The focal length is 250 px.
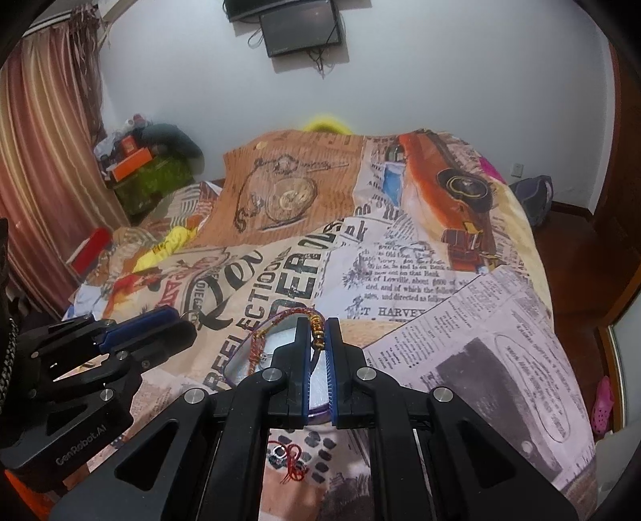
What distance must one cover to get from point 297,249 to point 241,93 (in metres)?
1.357

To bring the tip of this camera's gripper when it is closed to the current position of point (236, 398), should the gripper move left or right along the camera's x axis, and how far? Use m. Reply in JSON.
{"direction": "left", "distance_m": 0.025}

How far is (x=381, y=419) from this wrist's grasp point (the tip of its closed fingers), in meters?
0.073

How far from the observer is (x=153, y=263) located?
1.707 ft

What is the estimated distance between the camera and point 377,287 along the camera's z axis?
0.842 ft

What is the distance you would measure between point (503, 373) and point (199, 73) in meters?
1.793

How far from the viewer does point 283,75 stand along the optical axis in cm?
105.6

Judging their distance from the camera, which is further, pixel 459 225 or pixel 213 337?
pixel 459 225

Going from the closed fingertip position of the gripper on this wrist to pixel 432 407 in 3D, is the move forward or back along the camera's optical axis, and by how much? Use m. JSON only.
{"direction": "back", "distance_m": 0.068}

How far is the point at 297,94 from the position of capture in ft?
3.701

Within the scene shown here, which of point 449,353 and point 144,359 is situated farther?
point 449,353

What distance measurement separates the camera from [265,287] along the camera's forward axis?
0.922ft

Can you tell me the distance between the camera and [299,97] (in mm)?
1139

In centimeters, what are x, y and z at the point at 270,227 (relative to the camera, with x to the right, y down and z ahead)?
(-8.9, -8.0, 52.6)

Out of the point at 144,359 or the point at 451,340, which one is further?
the point at 451,340

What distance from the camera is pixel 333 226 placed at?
0.391 metres

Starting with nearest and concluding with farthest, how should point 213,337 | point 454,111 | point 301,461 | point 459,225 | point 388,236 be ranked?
1. point 301,461
2. point 213,337
3. point 388,236
4. point 459,225
5. point 454,111

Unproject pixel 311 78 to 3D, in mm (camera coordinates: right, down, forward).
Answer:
(-1, -988, 1045)

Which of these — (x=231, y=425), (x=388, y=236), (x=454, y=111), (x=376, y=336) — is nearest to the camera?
(x=231, y=425)

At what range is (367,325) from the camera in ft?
0.752

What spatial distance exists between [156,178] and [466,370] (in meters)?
1.706

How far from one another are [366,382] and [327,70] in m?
1.397

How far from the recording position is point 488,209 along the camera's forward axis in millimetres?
447

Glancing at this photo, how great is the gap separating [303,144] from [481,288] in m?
0.602

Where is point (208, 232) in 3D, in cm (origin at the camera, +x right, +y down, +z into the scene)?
(-26.0, -8.2, 58.2)

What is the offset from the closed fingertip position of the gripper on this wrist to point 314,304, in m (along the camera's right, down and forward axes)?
(0.001, 0.006, 0.134)

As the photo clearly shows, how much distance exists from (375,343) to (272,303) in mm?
121
